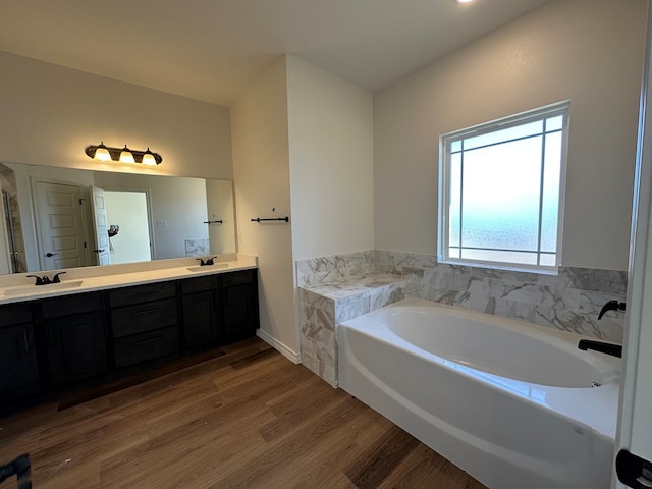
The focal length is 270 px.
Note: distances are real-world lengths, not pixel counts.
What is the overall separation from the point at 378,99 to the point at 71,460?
3.77 metres

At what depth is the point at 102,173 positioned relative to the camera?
2627 mm

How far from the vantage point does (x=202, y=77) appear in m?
2.64

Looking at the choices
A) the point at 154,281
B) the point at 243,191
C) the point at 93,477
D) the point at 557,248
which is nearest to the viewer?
the point at 93,477

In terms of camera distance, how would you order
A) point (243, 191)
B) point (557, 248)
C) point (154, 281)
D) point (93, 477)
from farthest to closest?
point (243, 191) > point (154, 281) > point (557, 248) > point (93, 477)

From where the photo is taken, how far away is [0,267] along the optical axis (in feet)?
7.23

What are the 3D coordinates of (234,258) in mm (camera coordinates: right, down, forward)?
(-1147, 173, 3430)

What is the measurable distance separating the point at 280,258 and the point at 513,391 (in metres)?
1.98

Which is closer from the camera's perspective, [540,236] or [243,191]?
[540,236]

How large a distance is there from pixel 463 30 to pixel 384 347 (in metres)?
2.42

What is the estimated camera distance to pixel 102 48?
7.13 feet

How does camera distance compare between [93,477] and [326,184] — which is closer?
[93,477]

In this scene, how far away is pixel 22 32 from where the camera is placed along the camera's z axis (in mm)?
1955

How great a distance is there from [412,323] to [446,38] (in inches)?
92.3

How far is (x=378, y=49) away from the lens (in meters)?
2.29

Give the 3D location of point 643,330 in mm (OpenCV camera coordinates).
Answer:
(486, 132, 417)

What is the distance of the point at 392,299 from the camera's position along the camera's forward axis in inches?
103

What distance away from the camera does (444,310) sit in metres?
2.39

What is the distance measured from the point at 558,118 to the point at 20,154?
4.19 meters

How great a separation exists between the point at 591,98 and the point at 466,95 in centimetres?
82

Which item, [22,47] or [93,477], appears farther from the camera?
[22,47]

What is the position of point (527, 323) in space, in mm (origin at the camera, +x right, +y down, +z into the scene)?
(1512, 593, 2049)

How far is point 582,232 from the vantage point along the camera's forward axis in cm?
180
